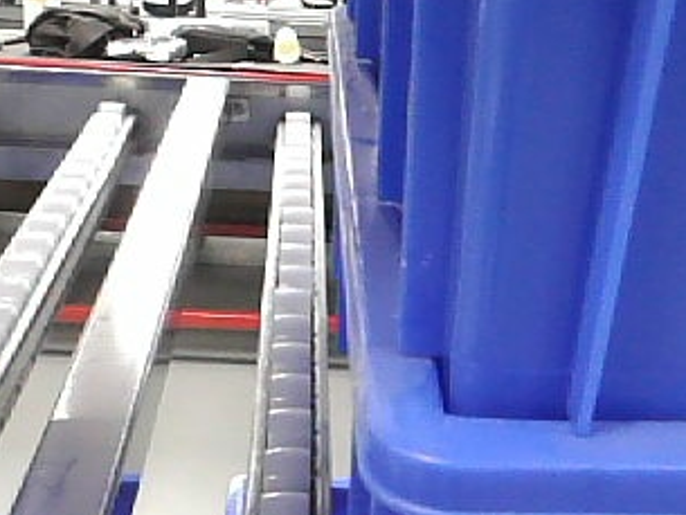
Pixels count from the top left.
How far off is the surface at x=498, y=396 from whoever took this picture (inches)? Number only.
9.6
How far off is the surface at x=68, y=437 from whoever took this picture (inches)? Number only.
19.2
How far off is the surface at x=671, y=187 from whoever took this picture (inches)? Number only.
9.0
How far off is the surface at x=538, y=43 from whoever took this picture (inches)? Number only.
8.5
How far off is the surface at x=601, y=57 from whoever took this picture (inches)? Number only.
8.6
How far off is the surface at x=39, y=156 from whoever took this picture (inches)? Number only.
48.2
